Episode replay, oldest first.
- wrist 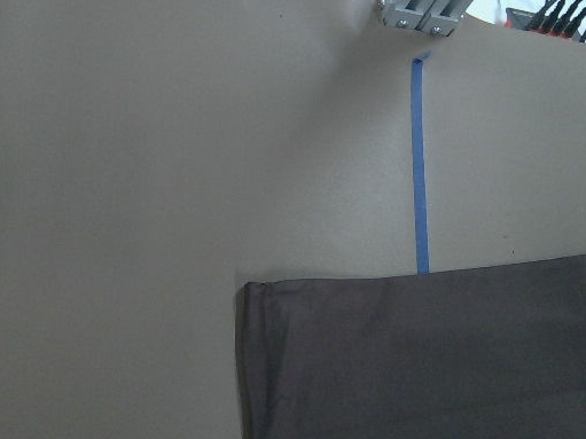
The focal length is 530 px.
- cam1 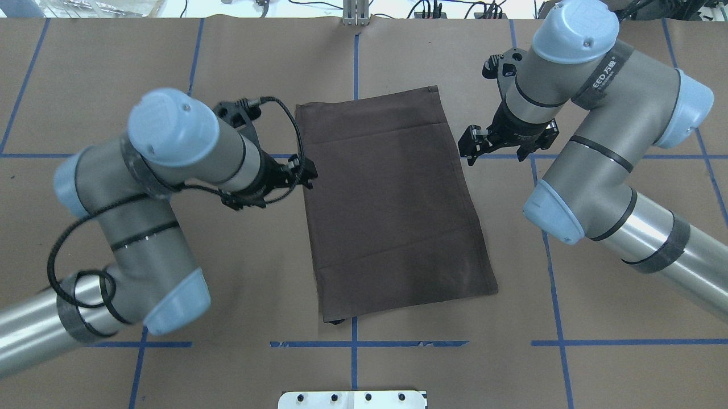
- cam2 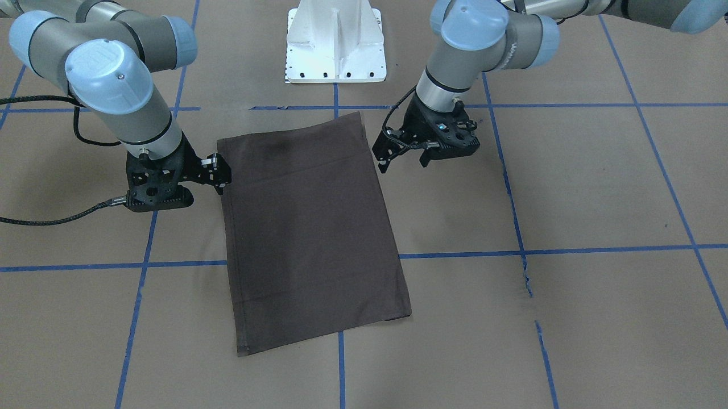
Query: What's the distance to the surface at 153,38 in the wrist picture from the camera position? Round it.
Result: 34 centimetres, roughly.
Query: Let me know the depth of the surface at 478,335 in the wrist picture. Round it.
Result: That's 36 centimetres.
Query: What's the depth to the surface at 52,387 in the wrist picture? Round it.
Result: 29 centimetres or so.
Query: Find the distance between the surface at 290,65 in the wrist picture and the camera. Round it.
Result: I'd estimate 36 centimetres.
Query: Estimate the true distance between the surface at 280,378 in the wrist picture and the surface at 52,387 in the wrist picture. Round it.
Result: That's roughly 13 centimetres.
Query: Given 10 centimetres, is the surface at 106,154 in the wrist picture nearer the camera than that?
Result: no
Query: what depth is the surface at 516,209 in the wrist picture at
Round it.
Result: I'd estimate 38 centimetres.
